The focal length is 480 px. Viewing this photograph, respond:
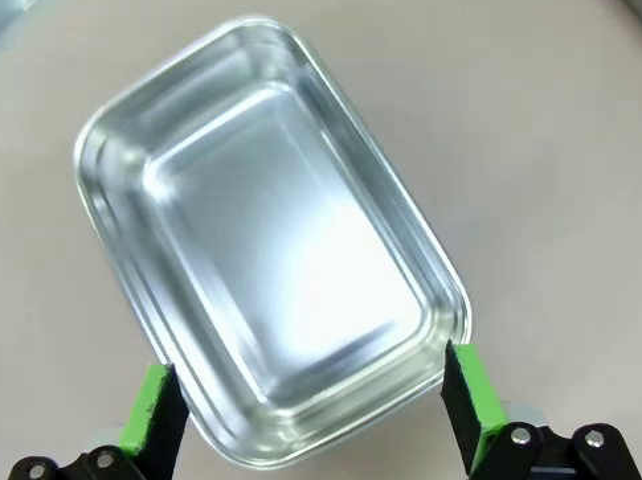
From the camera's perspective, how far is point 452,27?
258mm

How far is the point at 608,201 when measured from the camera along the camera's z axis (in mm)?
242

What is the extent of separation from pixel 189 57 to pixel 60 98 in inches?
5.07

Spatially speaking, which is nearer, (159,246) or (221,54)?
(221,54)

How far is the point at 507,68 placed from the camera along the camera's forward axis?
25.3 centimetres

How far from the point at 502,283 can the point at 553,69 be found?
13.1 centimetres

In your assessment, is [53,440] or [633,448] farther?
[53,440]

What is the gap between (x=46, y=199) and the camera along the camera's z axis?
27.1 centimetres

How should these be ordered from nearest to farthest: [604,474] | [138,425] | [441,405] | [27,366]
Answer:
[604,474] → [138,425] → [441,405] → [27,366]

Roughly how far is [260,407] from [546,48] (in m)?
0.266

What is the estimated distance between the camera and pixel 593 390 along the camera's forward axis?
233 mm

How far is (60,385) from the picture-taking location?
25.9cm

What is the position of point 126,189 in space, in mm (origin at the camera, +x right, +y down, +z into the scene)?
(-108, -28, 251)

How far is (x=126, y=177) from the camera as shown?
25.5 cm

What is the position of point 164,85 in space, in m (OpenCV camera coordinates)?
(-0.077, -0.077, 0.222)

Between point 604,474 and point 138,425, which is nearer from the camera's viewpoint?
point 604,474

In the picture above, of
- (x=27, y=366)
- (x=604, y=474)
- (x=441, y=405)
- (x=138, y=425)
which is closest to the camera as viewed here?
(x=604, y=474)

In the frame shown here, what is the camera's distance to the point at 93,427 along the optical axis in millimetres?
254

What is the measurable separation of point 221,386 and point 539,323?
173mm

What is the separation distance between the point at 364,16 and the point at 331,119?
8.0 centimetres

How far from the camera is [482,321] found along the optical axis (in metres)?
0.242

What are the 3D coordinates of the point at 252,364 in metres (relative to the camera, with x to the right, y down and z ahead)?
(-0.036, 0.067, 0.250)

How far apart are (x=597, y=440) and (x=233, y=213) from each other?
0.691 ft
